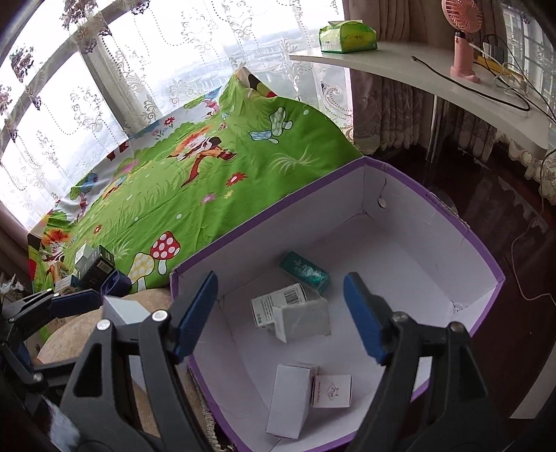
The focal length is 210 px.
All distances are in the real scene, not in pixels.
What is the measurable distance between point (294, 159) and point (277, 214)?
0.095m

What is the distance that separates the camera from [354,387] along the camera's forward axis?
18.7 cm

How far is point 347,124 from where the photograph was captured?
0.944m

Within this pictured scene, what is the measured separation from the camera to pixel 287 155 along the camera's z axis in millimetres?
310

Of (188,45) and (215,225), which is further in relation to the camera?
(188,45)

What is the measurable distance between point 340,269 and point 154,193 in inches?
14.89

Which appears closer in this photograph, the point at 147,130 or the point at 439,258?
the point at 439,258

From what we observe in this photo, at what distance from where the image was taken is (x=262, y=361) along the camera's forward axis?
23.8 cm

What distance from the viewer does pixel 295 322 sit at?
245 mm

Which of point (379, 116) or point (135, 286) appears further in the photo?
point (379, 116)

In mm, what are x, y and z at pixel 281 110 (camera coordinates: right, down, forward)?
(0, -188, 347)

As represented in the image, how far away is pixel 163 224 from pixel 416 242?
0.383 metres

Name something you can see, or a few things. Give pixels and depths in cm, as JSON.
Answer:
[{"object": "white barcode box", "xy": [278, 300], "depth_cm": 25.3}, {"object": "small grey box", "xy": [302, 319], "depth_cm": 24.7}, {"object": "white shelf", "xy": [434, 80], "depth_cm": 22.1}, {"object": "teal box", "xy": [306, 271], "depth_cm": 28.2}]

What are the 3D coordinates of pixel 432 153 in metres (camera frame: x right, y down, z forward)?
(0.540, -0.222, 0.598)

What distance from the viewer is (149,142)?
1.979 ft

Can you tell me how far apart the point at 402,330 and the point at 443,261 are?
0.736ft

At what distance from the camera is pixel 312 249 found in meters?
0.329

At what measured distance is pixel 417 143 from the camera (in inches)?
39.72
